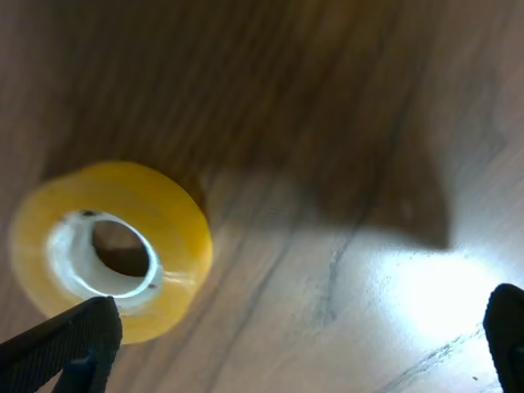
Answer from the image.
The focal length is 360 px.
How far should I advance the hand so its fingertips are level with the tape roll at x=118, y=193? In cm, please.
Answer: Around 1.6 cm
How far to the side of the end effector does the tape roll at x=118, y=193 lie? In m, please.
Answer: Left by 0.047 m
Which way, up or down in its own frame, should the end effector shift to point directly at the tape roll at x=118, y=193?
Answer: Up
